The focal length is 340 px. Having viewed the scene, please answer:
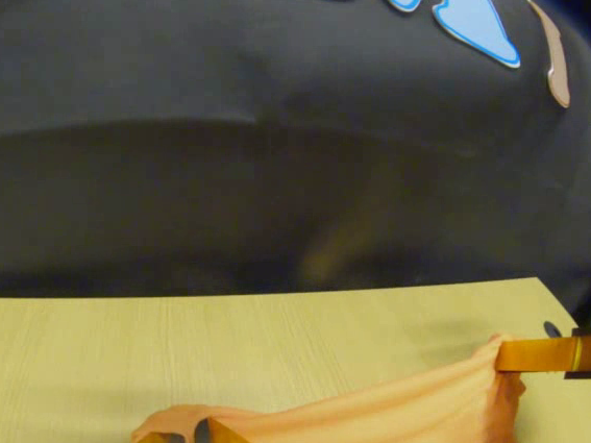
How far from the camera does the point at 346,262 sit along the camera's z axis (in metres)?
0.405

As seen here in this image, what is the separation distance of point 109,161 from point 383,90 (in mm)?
291

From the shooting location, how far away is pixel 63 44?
0.700 feet

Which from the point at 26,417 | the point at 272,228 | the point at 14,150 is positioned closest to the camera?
the point at 26,417

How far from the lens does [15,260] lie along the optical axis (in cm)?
25.7

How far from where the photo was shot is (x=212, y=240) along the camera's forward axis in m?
0.334

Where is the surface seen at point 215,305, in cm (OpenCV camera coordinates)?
(-8.4, 10.2, 33.7)

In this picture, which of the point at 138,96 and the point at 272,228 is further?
the point at 272,228

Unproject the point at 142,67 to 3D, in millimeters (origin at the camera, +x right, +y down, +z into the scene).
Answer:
(-120, -165, 250)

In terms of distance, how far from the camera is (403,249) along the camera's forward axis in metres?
0.430

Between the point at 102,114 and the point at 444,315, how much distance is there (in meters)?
0.468

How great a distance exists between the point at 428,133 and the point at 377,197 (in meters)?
0.114

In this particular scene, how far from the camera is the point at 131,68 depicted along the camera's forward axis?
0.810 ft

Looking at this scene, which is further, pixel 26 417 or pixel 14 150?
pixel 14 150

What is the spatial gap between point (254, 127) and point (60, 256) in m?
0.247

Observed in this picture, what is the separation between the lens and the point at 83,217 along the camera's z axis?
0.901 feet

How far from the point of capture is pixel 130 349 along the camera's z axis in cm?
25.2

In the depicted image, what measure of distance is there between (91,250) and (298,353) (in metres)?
0.241

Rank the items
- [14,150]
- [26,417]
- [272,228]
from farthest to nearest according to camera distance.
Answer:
[272,228], [14,150], [26,417]

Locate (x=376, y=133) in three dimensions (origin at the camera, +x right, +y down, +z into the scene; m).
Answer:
(0.094, -0.108, 0.349)

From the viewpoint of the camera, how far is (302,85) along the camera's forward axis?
305 millimetres

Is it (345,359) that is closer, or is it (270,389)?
(270,389)

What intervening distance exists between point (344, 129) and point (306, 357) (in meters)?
0.257
